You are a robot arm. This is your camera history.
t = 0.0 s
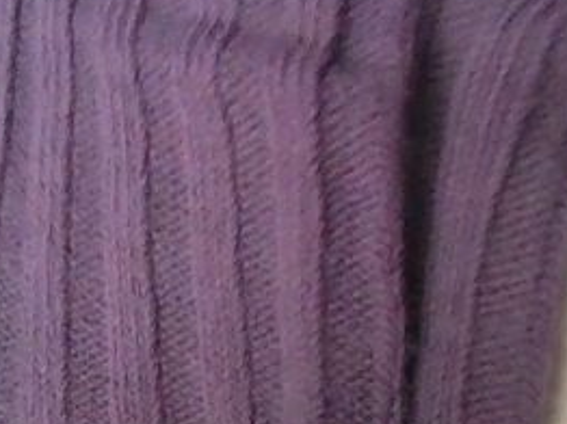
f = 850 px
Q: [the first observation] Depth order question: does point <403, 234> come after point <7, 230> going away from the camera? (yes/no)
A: no
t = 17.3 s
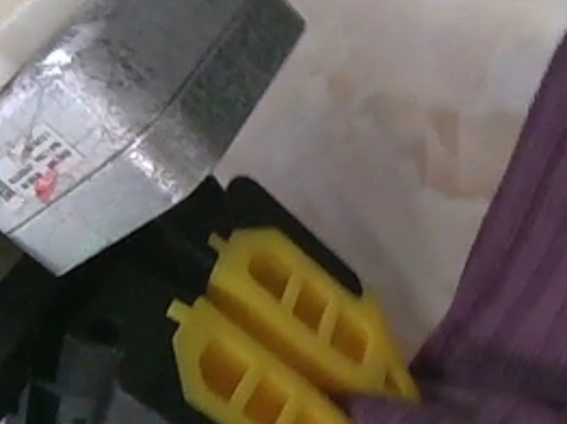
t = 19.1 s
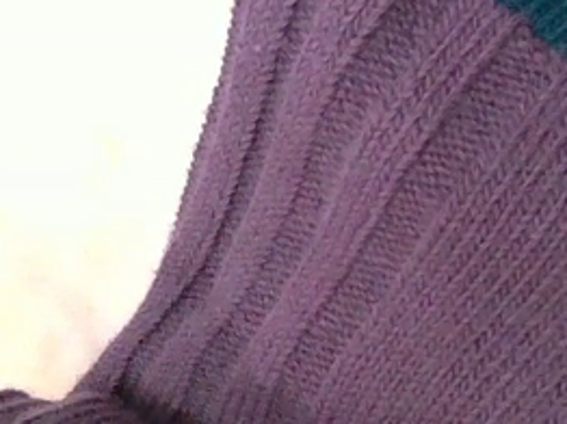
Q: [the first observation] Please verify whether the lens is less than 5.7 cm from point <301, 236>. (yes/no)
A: no
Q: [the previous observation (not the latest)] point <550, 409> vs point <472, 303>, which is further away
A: point <472, 303>
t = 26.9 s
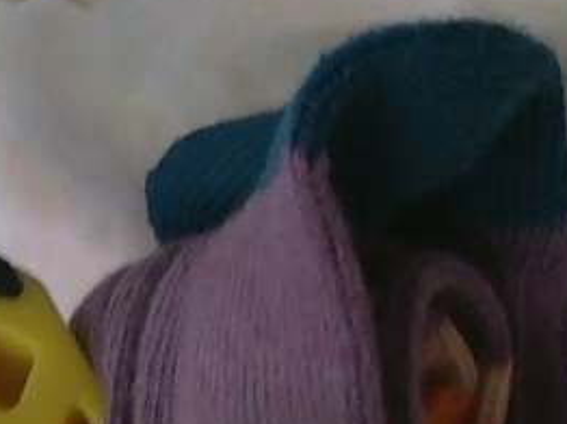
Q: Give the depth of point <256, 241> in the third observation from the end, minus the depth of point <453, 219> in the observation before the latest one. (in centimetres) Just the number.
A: 10
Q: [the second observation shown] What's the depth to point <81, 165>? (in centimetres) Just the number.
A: 12
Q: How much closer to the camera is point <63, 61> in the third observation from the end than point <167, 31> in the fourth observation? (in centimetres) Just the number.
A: 6
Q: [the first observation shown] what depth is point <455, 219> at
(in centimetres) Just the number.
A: 8
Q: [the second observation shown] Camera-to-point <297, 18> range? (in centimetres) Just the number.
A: 13
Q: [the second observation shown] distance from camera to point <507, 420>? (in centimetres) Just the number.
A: 17
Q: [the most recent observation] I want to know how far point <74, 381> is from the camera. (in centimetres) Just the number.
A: 12
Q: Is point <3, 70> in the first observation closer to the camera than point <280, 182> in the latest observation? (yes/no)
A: no
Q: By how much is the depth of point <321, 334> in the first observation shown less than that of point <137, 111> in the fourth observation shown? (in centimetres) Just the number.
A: 8
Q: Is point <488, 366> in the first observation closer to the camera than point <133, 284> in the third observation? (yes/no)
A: yes
